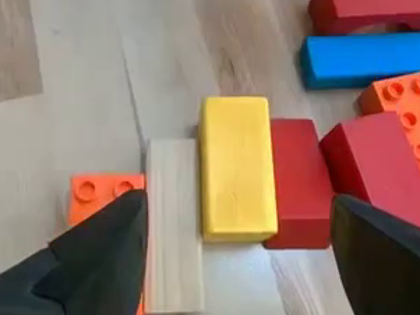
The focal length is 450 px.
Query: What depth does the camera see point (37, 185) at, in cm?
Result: 21.1cm.
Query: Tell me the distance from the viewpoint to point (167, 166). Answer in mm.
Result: 204mm.
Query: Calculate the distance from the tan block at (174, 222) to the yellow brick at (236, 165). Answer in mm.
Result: 37mm.
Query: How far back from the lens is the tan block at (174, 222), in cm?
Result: 19.8cm.
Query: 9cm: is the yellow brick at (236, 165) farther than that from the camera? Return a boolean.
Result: True
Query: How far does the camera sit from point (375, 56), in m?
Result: 0.231m.
